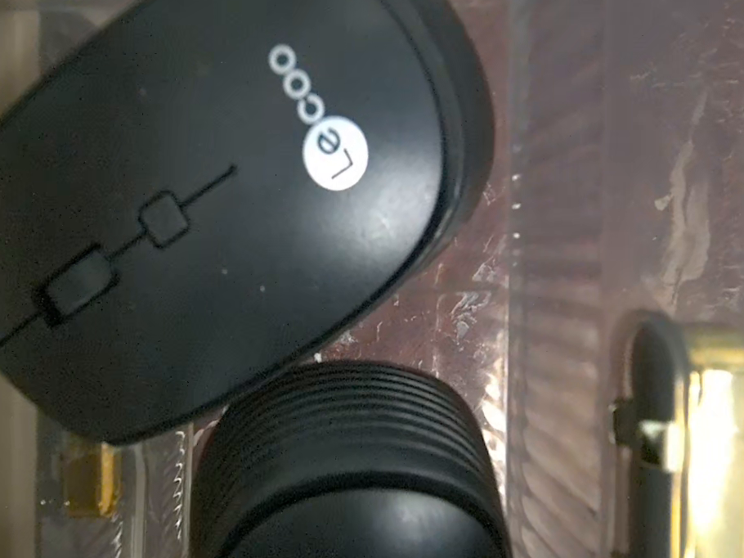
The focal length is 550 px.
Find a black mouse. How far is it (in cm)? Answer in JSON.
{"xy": [223, 178], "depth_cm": 8.1}
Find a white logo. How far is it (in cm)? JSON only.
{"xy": [332, 145], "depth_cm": 7.9}
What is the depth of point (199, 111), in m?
0.08
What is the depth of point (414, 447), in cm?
9.3
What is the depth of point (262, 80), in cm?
7.9
